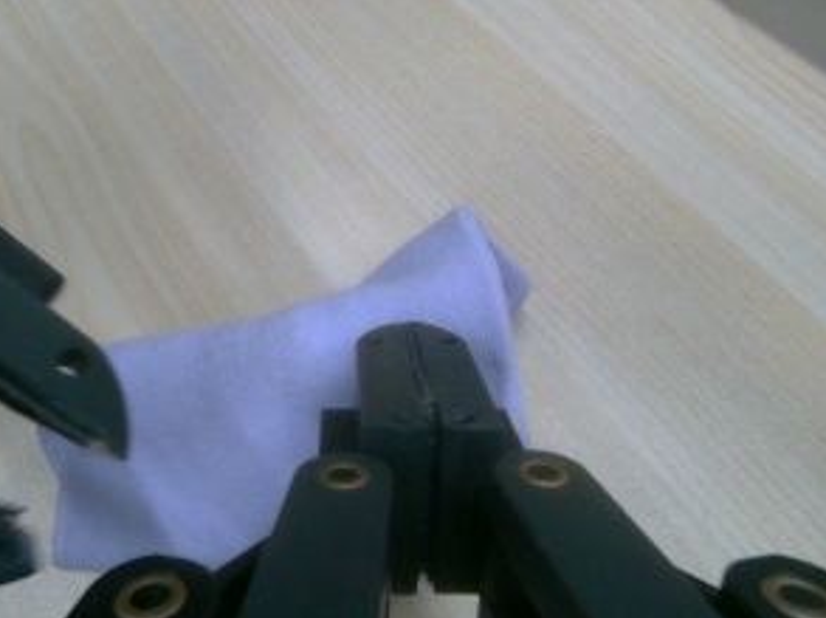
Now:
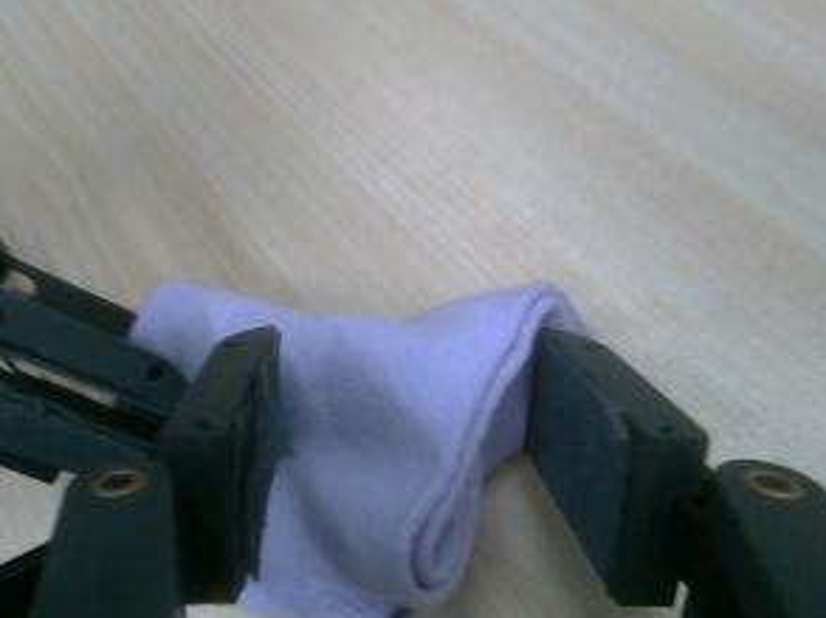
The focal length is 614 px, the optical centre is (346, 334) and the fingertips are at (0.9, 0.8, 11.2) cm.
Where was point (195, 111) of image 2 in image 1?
[219, 81]
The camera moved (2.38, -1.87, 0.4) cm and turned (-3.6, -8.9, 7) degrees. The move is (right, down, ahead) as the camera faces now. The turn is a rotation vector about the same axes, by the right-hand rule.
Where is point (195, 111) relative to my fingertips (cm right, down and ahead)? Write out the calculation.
In image 1: (219, 81)
Lens distortion: small
With the camera's turn undone = (219, 81) rotated by (3.6, 8.9, -7) degrees = (282, 53)
Disparity in x = 282 - 195 = 87 px
Pixels from centre = 282 - 346 = -64 px
Depth = (focal length * move right - pixels from centre * move ahead) / disparity = (614 * 2.38 - (-64) * 0.4) / 87 = (1461.32 - (-25.6)) / 87 = 1486.92 / 87 = 17.1 cm
Right of the camera = (x - centre x) * depth / focal length = (195 - 346) * 17.1 / 614 = -4.2 cm
Down from the camera = (y - centre y) * depth / focal length = (111 - 334) * 17.1 / 614 = -6.2 cm
From the fingertips = (right, down, depth) - fingertips = (-4.2, -6.2, 17.1) - (0.9, 0.8, 11.2) = (-5.1, -7.0, 5.9) cm
Would the fingertips close on that exact spot? no
